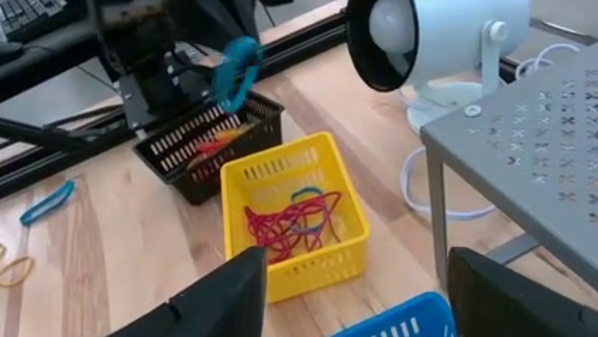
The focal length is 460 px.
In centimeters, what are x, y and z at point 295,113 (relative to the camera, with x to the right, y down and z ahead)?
(-0.4, -7.3, 61.7)

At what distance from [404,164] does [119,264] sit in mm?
315

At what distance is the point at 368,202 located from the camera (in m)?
0.449

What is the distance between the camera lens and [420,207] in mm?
417

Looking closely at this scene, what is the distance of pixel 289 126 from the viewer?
0.595m

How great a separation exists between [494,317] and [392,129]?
1.513 ft

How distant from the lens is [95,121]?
72.6cm

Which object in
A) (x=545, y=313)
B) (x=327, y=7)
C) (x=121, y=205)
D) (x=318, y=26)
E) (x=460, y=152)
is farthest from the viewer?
(x=327, y=7)

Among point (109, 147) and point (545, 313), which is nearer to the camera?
point (545, 313)

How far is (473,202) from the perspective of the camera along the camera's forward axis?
1.351ft

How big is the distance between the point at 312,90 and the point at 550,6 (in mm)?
2421

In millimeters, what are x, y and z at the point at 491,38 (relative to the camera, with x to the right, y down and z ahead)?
(170, -114, 403)

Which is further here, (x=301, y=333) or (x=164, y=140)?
(x=164, y=140)

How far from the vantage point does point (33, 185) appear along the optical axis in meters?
0.661

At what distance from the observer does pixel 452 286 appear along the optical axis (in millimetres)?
100

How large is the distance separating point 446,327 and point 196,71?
552 millimetres

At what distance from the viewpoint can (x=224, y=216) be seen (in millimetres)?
400
